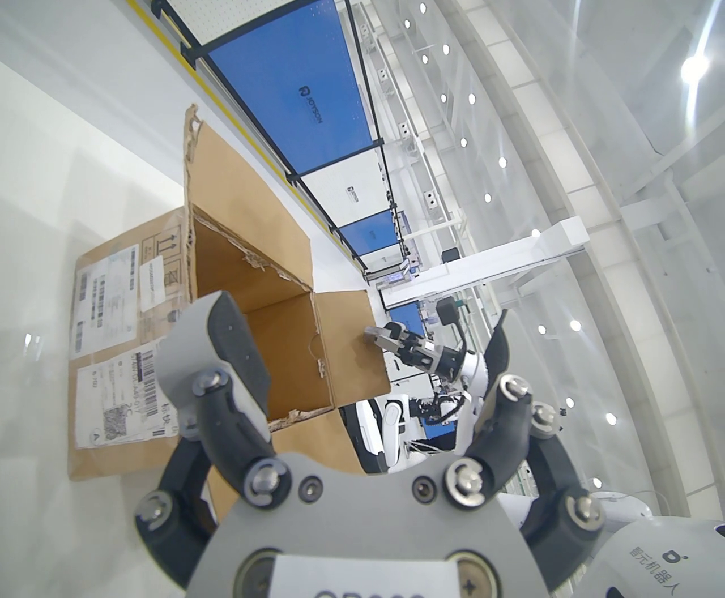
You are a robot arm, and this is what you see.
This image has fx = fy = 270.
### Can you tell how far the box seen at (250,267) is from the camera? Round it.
0.4 meters

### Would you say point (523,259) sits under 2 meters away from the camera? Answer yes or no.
no

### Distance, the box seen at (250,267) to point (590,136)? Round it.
6.2 meters

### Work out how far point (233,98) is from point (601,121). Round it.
5.3 meters

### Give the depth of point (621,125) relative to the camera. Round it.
3.7 meters

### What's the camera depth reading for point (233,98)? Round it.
2.1 meters

